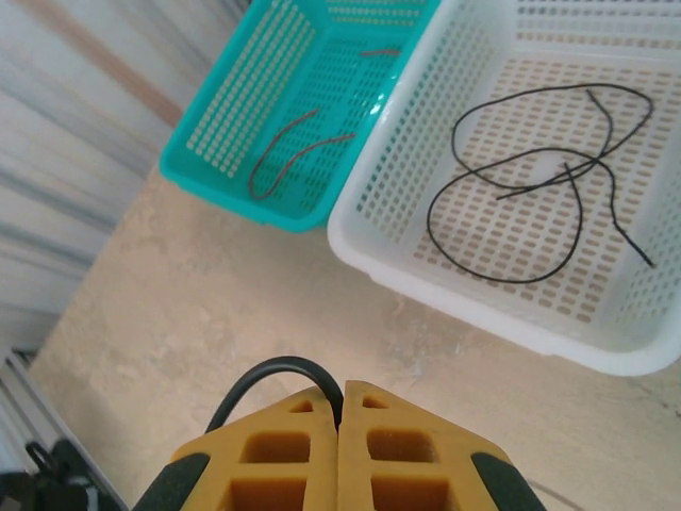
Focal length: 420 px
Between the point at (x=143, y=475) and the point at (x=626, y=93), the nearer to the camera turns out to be the point at (x=626, y=93).
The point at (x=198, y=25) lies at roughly 28.8 inches from the camera.
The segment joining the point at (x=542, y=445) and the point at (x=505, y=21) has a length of 16.5 inches.
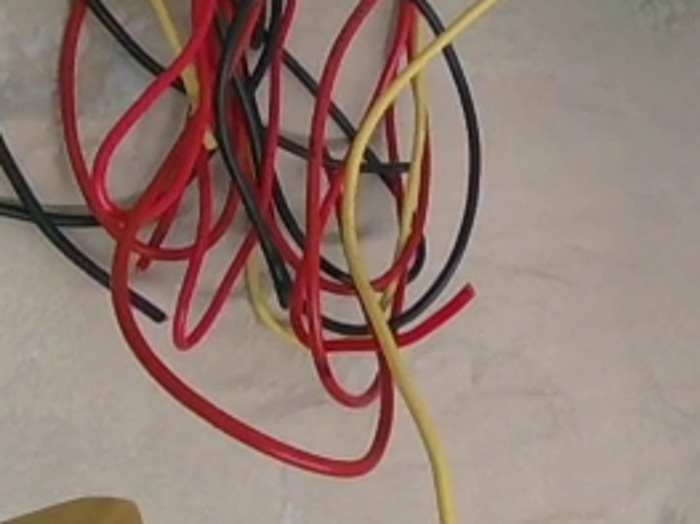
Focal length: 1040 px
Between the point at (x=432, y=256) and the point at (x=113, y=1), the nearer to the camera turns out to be the point at (x=113, y=1).
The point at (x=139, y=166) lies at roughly 11.0 inches from the camera.
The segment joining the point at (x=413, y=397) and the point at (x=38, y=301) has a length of 4.7 inches.
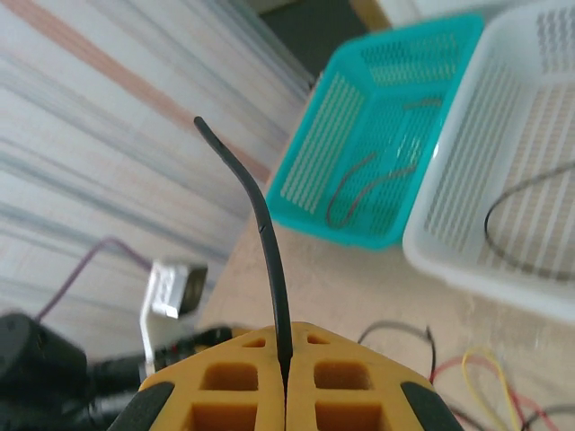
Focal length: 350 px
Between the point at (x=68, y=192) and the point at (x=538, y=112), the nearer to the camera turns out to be the point at (x=538, y=112).
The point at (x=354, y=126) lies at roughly 26.4 inches from the camera.
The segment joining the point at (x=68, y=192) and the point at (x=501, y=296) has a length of 26.1 inches.
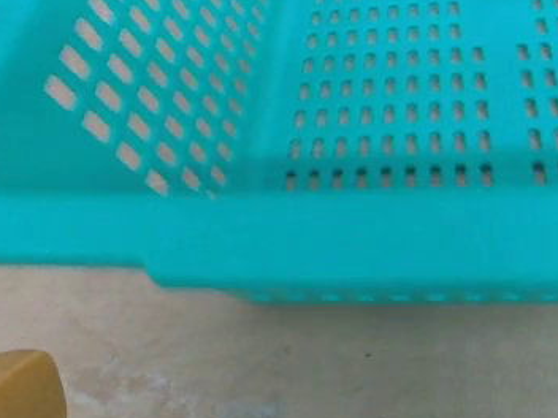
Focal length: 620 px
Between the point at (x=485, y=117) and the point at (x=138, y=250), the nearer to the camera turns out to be the point at (x=138, y=250).
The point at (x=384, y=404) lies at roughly 7.3 inches from the camera.
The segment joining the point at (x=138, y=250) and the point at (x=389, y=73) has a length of 6.7 inches.
